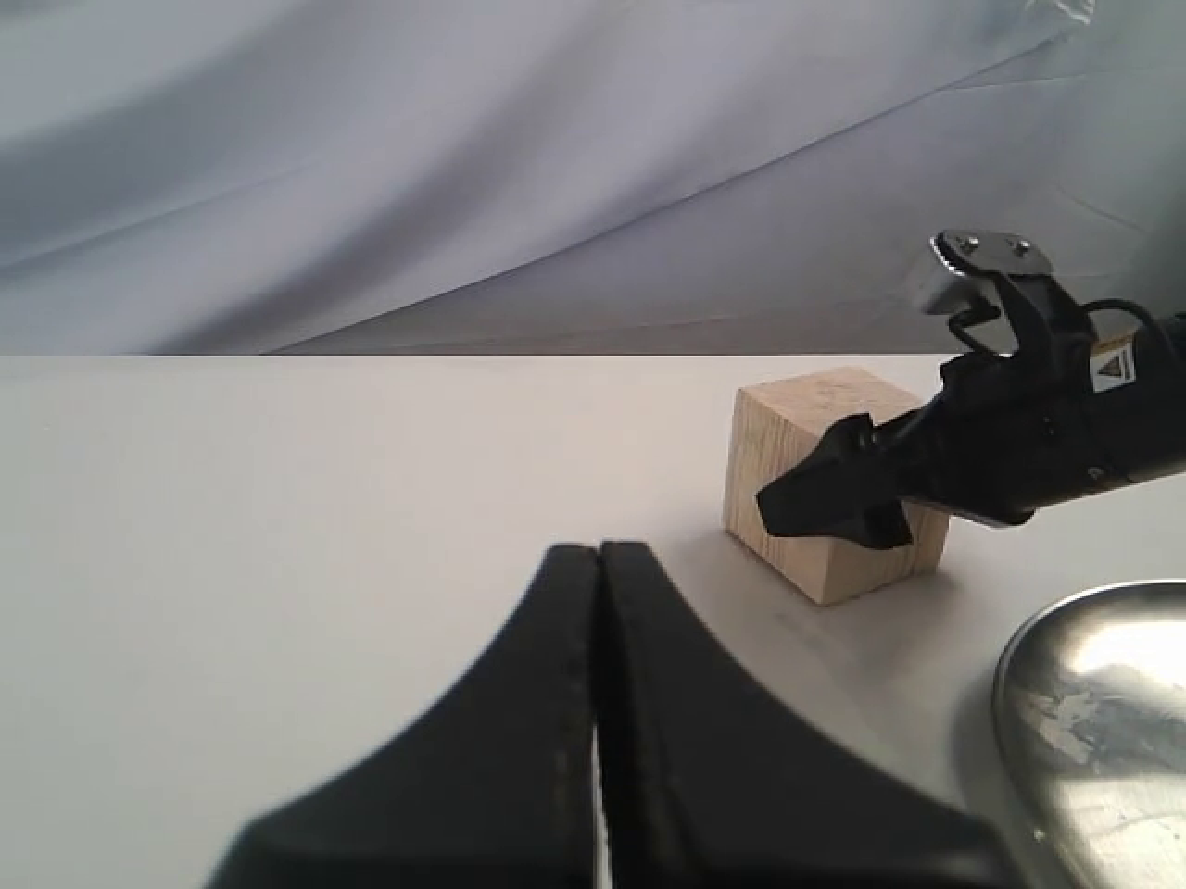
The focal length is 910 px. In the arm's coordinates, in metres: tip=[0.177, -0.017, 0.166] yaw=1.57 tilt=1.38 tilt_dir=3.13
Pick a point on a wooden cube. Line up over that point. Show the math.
Wooden cube: pixel (814, 397)
Going straight down, the gripper lands: below the picture
Gap right in the picture ≈ 0.110 m
Gap up in the picture ≈ 0.286 m
Picture right, in the arm's axes = (cos(yaw), sin(yaw)) = (cos(1.57), sin(1.57)) = (0.001, 1.000)
Picture up, in the arm's axes = (-sin(yaw), cos(yaw)) = (-1.000, 0.001)
Move = gap right · picture right + gap up · picture up = 0.110 · (0.001, 1.000) + 0.286 · (-1.000, 0.001) = (-0.286, 0.110) m
Target = tip + move = (0.177, -0.017) + (-0.286, 0.110) = (-0.109, 0.093) m
Length of the move = √((-0.286)² + 0.110²) = 0.306 m
Lined up already (within 0.02 m)? 0.306 ≥ 0.02, so no
